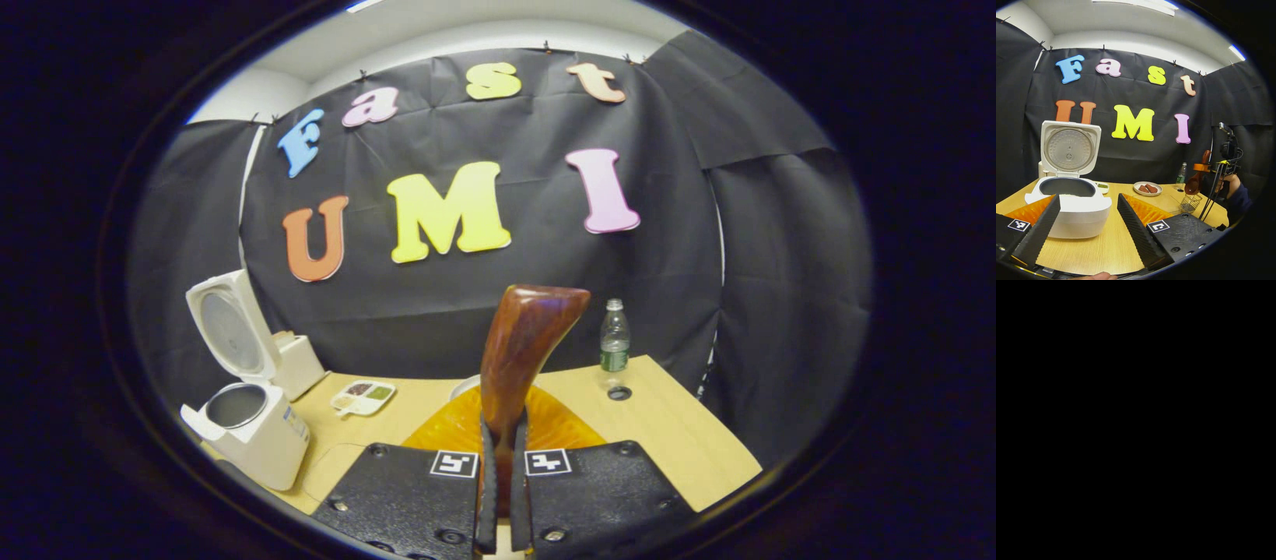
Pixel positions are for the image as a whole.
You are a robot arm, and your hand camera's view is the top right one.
- Distance of the small divided dish at (1102, 187) from camera < 130cm?
1) Yes
2) No
- 1) Yes
- What's the distance from my viewpoint to the wooden spoon at (1194, 179)?
1) 13.8cm
2) 46.2cm
3) 20.7cm
4) 30.9cm
- 2) 46.2cm
- How far is the wooden spoon at (1194, 179) located from the white plate at (1147, 189)?
1) 174.9cm
2) 39.7cm
3) 83.4cm
- 2) 39.7cm
- how far away is the white plate at (1147, 189) from the camera in this shot
1) 77.3cm
2) 37.8cm
3) 322.7cm
4) 157.9cm
- 1) 77.3cm
- From where this photo was taken, how far away is the white rice cooker at (1068, 211)?
1) 18.5cm
2) 11.4cm
- 1) 18.5cm
- In terms of distance to the camera, which is greater: the point at (1172, 108) or the plastic bottle at (1180, 174)?
1) the plastic bottle at (1180, 174)
2) the point at (1172, 108)
- 2) the point at (1172, 108)
